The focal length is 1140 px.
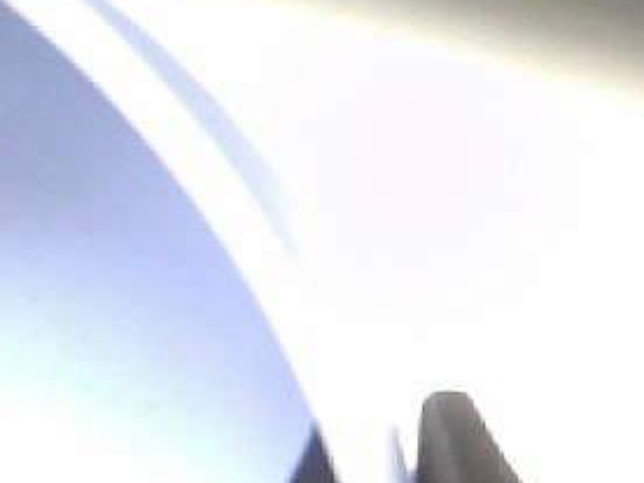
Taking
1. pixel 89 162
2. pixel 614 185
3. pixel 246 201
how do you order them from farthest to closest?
pixel 614 185
pixel 89 162
pixel 246 201

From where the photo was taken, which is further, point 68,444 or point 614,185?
point 614,185

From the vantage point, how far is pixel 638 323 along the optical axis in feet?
1.169

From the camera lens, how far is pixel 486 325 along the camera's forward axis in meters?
0.386

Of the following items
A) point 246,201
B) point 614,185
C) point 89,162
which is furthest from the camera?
point 614,185

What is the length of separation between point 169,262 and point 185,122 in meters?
0.049

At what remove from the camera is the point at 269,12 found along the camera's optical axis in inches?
15.38

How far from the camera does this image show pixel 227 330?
0.447ft

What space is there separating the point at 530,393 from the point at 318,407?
0.997ft

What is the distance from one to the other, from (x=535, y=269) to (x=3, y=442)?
0.244 meters

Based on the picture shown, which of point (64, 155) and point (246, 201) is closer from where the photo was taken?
point (246, 201)

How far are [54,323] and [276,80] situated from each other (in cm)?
26.1

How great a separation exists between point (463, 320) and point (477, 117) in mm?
72

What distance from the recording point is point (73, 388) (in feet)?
0.485

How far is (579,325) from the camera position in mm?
368

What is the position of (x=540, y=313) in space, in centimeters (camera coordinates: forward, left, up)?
(37.4, -7.2, -2.4)

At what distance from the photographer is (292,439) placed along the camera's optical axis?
0.135 metres

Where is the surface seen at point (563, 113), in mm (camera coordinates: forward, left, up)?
(347, -75, 40)

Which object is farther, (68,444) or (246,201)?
(68,444)

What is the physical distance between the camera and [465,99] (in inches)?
14.27

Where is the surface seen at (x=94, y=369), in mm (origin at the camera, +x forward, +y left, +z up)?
(146, 28, -16)

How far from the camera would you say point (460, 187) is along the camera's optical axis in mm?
374
